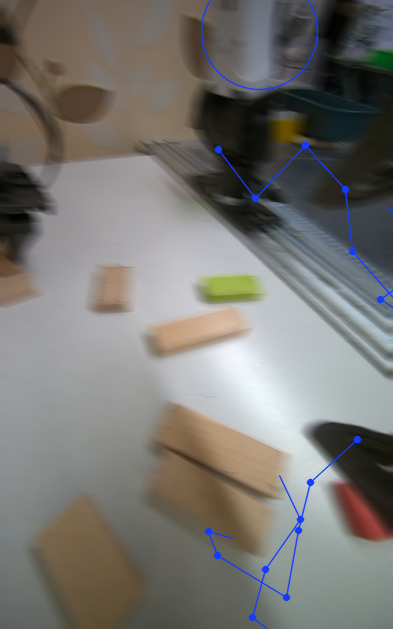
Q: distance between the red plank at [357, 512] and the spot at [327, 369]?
108 millimetres
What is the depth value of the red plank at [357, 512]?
144 millimetres
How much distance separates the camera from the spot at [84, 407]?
180 millimetres
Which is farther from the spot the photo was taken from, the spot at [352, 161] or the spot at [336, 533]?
The spot at [336, 533]
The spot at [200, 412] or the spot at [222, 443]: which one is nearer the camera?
The spot at [222, 443]
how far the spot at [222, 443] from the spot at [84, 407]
108 millimetres
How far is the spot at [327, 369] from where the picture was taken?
217 millimetres
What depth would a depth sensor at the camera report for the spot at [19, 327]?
219 millimetres
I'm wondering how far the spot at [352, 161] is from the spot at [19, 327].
266 millimetres
